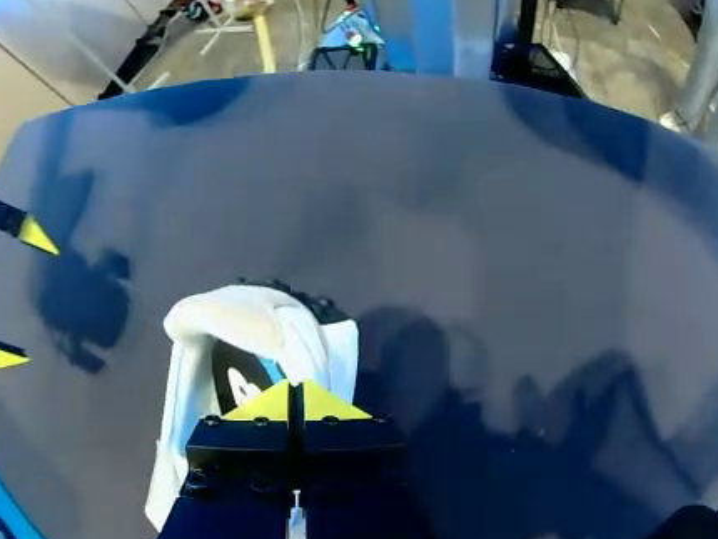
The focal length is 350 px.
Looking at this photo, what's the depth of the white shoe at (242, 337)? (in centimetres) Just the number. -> 13.8
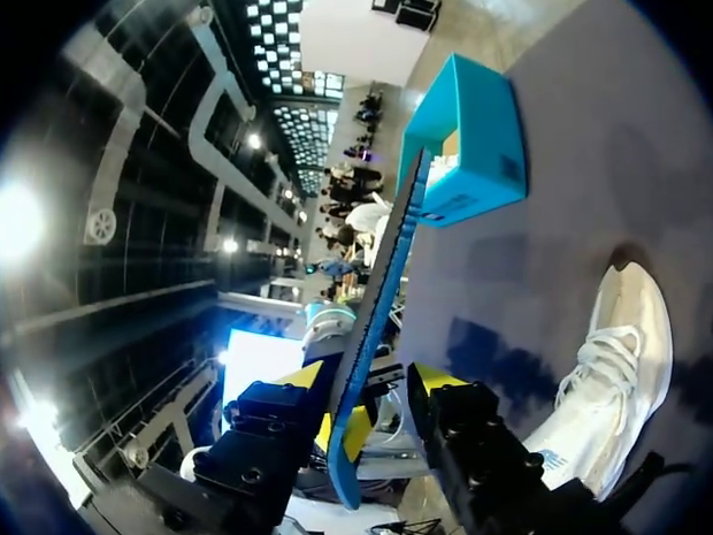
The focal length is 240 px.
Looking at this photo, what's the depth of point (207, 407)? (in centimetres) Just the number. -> 515.5
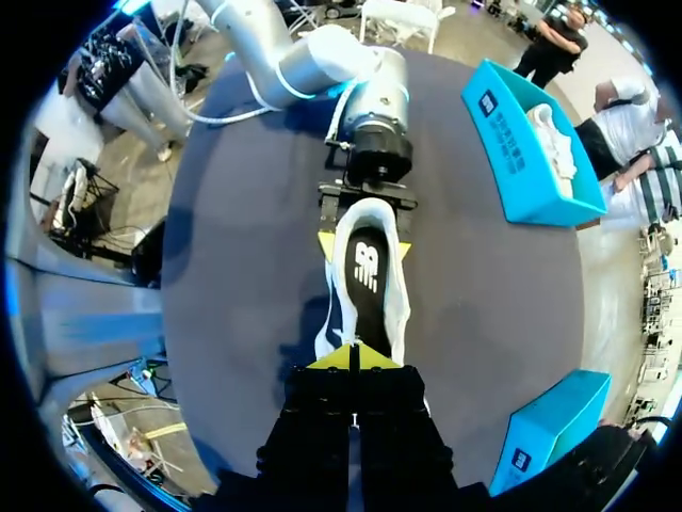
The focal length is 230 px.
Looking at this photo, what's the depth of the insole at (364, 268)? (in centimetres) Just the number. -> 25.3
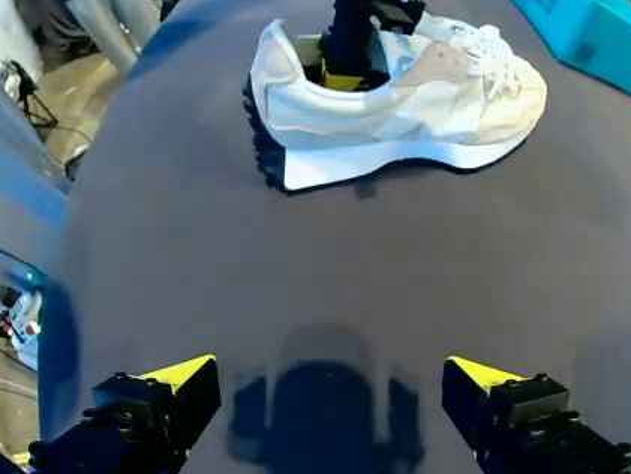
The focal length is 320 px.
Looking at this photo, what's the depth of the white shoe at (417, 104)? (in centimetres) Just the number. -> 18.3
